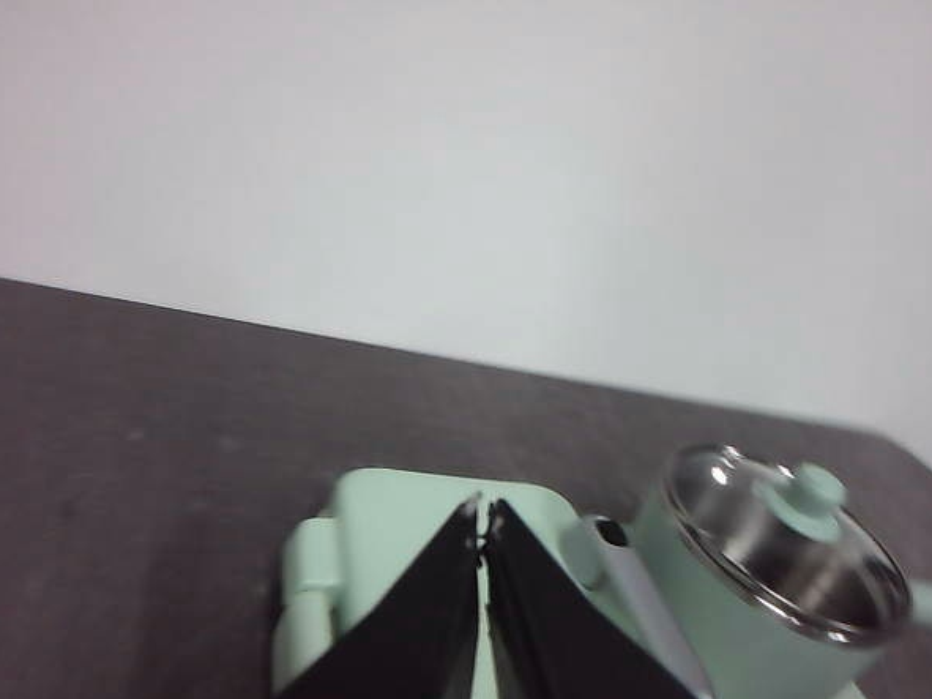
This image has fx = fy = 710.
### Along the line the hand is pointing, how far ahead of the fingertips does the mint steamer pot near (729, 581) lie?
21.4 cm

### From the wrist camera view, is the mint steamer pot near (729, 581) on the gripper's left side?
no

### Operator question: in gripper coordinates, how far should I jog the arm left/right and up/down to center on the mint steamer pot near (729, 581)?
right: 13.1 cm / down: 17.9 cm

